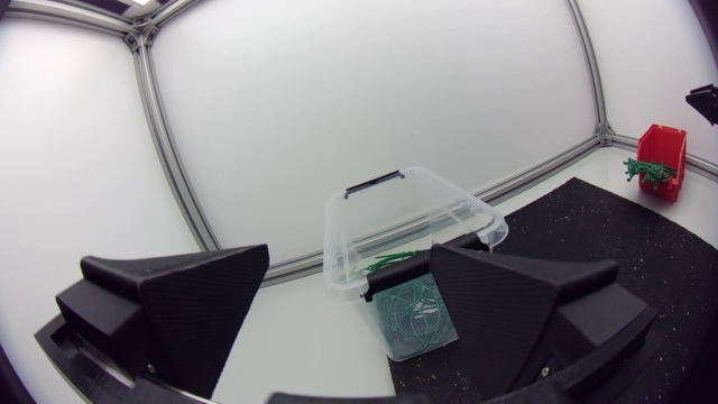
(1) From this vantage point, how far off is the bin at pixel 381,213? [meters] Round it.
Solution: 0.50 m
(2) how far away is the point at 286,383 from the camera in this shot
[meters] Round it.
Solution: 0.29 m
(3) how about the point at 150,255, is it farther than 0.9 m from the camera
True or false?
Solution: False
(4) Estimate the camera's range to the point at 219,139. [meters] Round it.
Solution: 0.55 m
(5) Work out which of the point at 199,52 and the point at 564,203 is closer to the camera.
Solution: The point at 564,203
